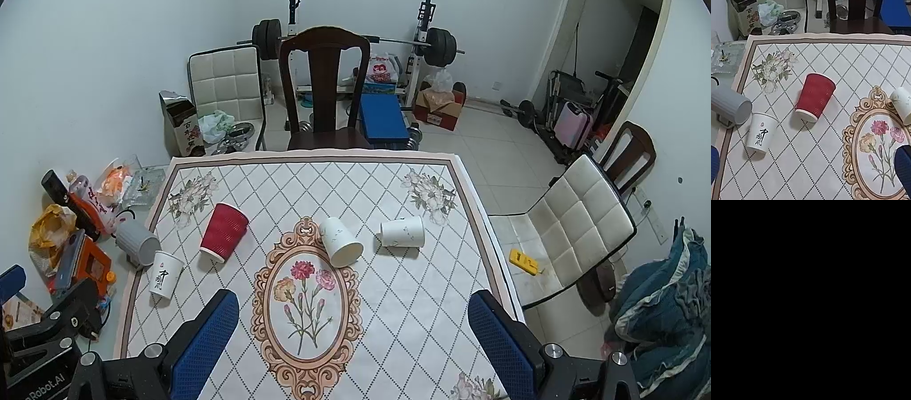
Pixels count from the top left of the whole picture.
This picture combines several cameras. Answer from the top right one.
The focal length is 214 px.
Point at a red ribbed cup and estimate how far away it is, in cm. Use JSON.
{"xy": [816, 98], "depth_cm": 54.3}
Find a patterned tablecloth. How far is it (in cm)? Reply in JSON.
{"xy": [804, 196], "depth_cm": 45.1}
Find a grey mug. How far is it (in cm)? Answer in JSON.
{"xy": [730, 106], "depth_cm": 53.4}
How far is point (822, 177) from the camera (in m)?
0.476
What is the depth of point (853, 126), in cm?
55.3
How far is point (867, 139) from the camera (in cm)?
52.5
